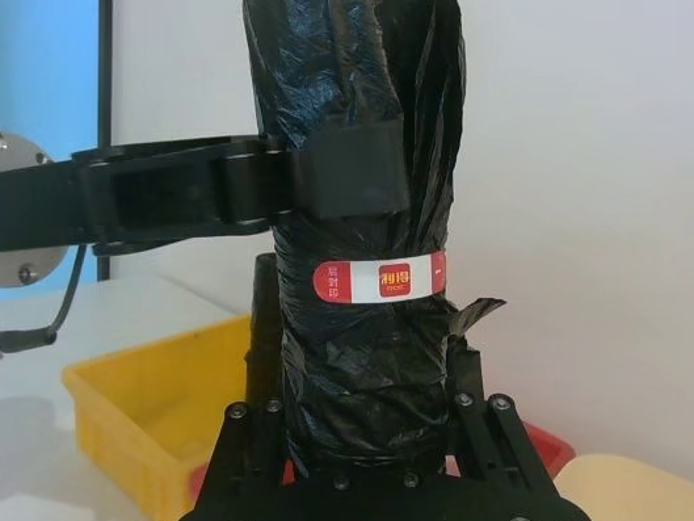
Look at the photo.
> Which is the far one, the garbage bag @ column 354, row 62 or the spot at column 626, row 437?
spot at column 626, row 437
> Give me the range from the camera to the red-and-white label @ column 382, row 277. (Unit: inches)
4.9
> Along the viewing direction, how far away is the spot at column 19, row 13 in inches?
43.3
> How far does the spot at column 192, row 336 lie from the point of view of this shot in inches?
19.7
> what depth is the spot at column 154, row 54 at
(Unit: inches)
31.6
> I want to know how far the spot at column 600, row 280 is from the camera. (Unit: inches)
17.0
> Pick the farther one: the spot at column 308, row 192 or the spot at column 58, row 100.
spot at column 58, row 100
